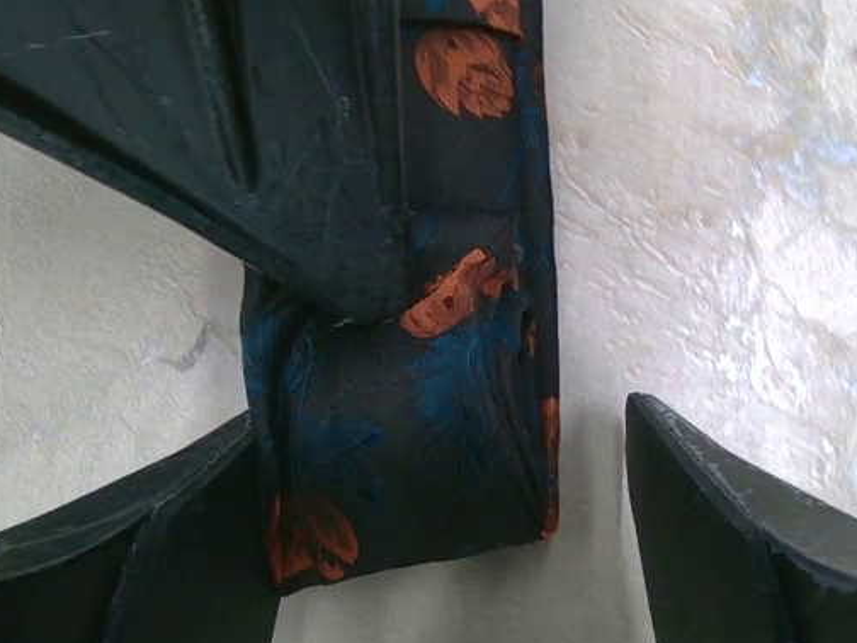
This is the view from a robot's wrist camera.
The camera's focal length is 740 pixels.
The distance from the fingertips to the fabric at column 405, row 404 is 1.1 inches.
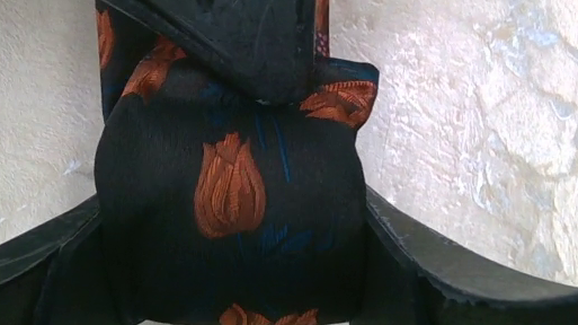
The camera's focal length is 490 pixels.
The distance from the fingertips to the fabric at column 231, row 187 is 1.8 inches.
